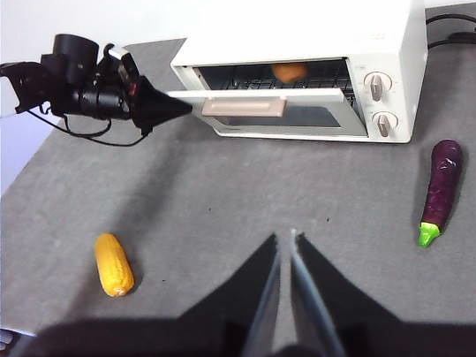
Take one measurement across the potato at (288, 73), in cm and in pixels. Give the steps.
Actual size ≈ 5.1 cm
Endpoints: (274, 74), (307, 72)
Size in pixels = sqrt((307 - 274)^2 + (74 - 72)^2) = 33 px
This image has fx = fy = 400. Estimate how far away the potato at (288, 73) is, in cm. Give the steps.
Distance from the camera = focal length * actual size / size in pixels = 400 * 5.1 / 33 = 61.8 cm
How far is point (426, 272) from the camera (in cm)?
51.9
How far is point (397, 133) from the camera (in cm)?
61.4
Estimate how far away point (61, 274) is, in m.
0.693
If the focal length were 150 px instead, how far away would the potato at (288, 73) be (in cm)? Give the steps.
Distance from the camera = focal length * actual size / size in pixels = 150 * 5.1 / 33 = 23.2 cm
